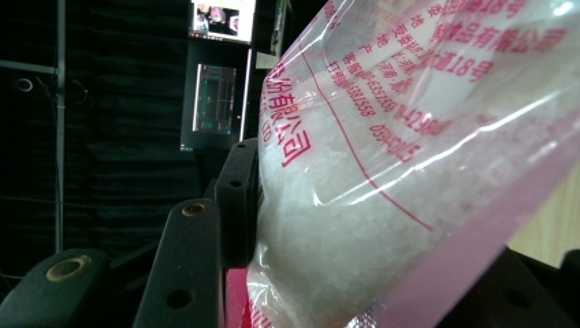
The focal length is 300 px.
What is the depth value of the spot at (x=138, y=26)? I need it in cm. 192.6 cm
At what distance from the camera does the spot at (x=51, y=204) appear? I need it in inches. 83.9 in
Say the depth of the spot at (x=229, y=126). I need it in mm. 1692 mm
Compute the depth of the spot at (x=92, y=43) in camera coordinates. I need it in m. 1.927 m
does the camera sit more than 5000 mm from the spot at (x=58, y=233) No
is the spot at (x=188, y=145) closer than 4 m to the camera Yes
